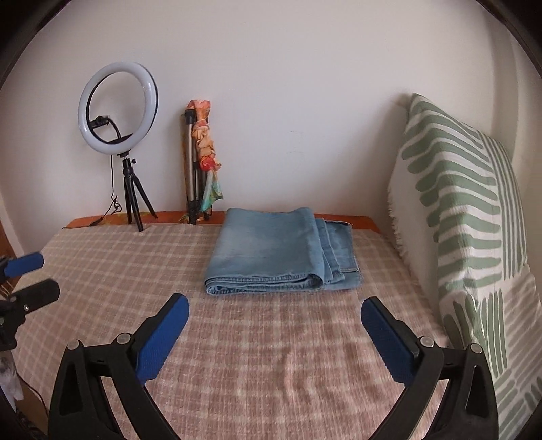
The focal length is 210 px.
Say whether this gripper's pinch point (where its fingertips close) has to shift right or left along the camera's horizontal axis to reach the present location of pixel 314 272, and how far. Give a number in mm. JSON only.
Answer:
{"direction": "right", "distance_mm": 67}

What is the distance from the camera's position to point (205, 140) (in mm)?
465

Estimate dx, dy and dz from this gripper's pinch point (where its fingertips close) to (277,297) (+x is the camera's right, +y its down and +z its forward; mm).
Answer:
(3, 83, 262)

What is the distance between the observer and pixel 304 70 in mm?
417

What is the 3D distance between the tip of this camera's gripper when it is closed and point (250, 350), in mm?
224

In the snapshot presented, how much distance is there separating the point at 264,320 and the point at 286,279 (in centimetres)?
8.3

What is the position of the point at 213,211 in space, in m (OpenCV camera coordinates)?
(-0.198, -0.076, 0.653)

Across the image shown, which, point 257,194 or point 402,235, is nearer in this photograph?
point 402,235

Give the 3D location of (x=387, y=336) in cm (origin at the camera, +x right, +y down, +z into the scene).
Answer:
(5.1, 4.7, 7.8)

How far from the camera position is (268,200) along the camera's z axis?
0.647m

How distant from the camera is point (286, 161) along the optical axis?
57.8 centimetres

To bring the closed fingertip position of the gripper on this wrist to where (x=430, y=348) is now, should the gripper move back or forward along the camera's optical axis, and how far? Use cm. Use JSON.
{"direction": "back", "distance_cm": 7.1}

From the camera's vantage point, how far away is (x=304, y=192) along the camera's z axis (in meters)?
0.640

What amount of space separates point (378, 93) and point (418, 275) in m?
0.509

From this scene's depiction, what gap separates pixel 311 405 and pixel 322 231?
381 mm

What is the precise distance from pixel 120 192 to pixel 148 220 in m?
0.169

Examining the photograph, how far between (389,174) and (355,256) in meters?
0.330

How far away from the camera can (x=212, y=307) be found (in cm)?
35.9

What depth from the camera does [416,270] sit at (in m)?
0.437

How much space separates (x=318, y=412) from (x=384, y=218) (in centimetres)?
68.2

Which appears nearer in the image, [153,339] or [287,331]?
[153,339]

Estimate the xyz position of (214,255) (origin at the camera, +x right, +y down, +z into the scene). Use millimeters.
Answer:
(-124, 41, 415)

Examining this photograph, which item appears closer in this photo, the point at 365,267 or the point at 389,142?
the point at 365,267

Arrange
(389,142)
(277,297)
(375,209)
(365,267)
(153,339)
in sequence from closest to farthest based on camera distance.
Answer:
(153,339) < (277,297) < (365,267) < (389,142) < (375,209)

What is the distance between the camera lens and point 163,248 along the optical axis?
48.2 centimetres

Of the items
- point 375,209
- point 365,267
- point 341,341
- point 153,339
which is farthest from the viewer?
point 375,209

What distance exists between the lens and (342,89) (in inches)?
17.66
